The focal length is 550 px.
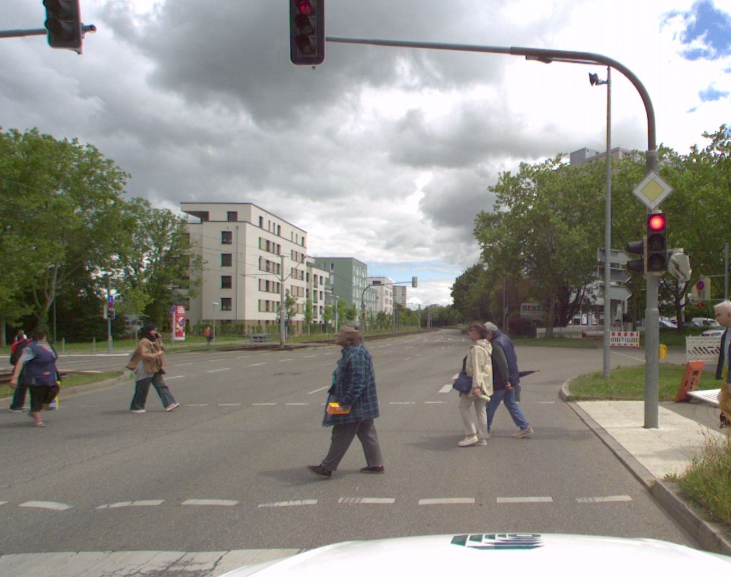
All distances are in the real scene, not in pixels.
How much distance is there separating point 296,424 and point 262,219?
75.9 metres

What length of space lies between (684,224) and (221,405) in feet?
100

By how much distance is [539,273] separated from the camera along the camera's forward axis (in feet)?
154

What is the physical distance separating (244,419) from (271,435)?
164cm

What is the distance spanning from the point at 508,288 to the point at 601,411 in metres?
50.3

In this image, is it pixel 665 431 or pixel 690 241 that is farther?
pixel 690 241

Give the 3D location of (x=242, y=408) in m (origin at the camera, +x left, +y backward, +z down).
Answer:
(2.25, -11.24, 2.31)

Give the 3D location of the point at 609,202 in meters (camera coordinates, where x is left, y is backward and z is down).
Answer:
(-6.22, -13.19, -2.20)

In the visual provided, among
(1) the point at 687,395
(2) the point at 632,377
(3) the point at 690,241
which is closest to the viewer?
(1) the point at 687,395

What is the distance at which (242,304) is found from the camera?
252 ft

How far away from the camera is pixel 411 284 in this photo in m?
53.7

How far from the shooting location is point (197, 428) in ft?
29.7

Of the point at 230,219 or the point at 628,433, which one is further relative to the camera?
the point at 230,219

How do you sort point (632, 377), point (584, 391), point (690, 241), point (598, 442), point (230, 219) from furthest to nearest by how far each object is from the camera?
point (230, 219), point (690, 241), point (632, 377), point (584, 391), point (598, 442)

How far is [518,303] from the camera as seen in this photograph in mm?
57442

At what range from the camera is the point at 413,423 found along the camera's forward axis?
8508 millimetres

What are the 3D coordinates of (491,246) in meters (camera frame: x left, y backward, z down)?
(-10.00, -42.29, -3.28)

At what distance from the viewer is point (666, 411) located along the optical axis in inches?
331

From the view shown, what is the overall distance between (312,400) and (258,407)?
3.87 ft

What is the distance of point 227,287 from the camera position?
77.7m

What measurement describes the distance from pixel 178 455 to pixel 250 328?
214 feet

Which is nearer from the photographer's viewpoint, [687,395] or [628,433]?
[628,433]

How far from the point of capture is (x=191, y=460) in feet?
23.1
